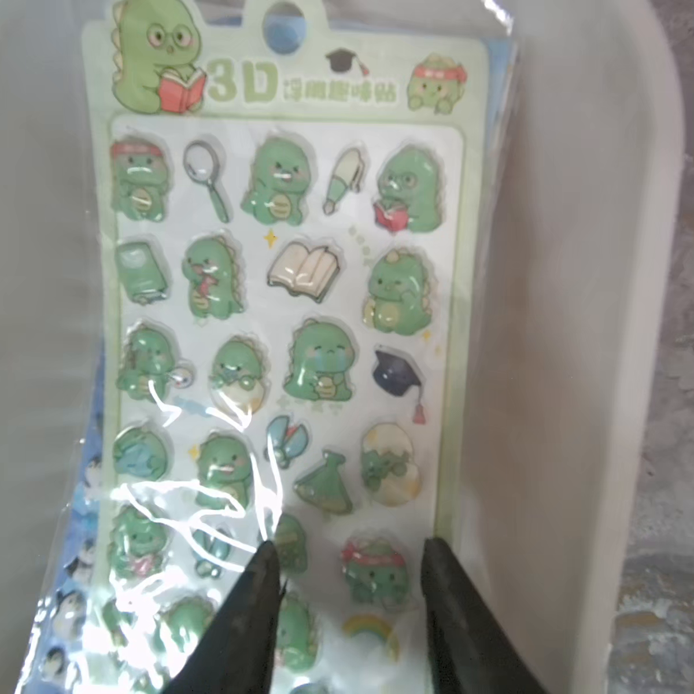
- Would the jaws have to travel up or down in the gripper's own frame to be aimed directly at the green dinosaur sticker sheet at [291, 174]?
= up
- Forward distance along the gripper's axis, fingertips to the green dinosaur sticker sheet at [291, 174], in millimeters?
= 35
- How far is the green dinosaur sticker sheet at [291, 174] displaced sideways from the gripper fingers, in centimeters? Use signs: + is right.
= -1.7
